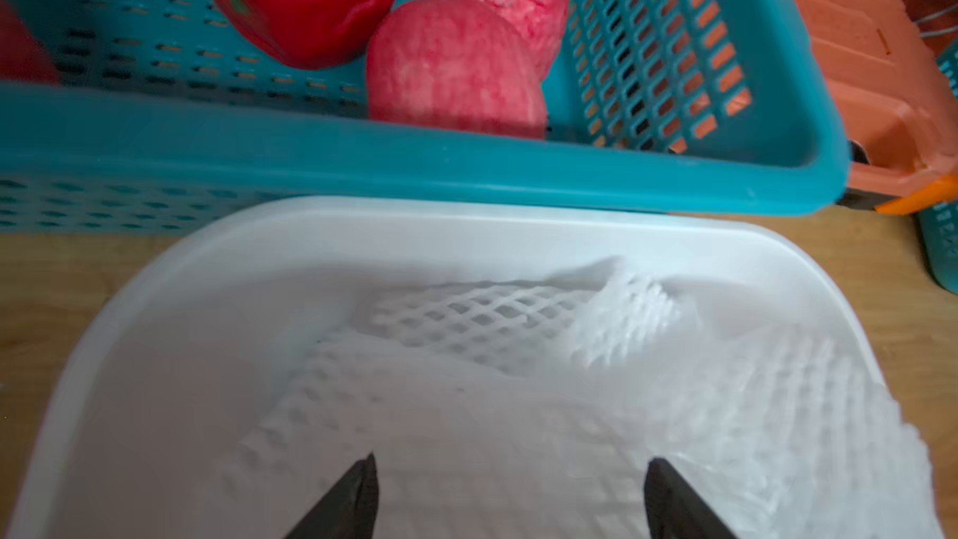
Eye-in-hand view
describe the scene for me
A white bin with white mesh-like padding sits below the gripper, with two black fingertips showing at the bottom edge. Behind it is a teal perforated basket holding red and pinkish-red round items. An orange plastic object is at the upper right, and the surface underneath looks like wood.
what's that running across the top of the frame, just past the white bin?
It's a teal plastic basket with perforated sides, holding some red and pinkish-red round items.
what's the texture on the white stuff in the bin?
It has a raised, net-like lattice texture, clearest toward the back of the bin.
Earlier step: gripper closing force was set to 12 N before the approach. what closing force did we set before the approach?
The closing force was set to 12 N.
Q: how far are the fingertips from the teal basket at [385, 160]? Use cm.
8.0 cm
